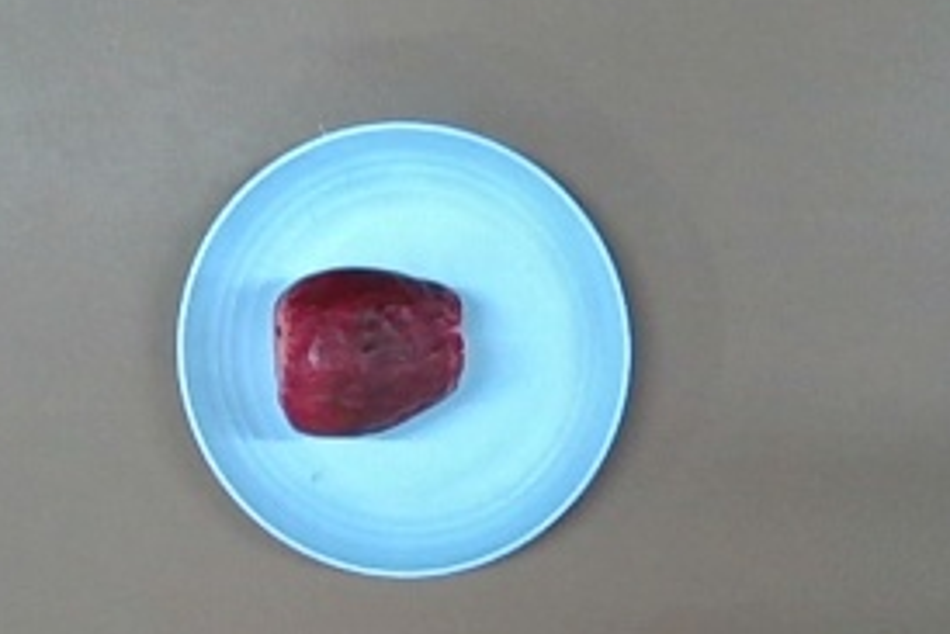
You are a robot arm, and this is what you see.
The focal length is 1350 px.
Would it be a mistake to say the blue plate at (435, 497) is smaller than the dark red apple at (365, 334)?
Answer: yes
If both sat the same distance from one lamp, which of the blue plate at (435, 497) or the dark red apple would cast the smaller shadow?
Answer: the dark red apple
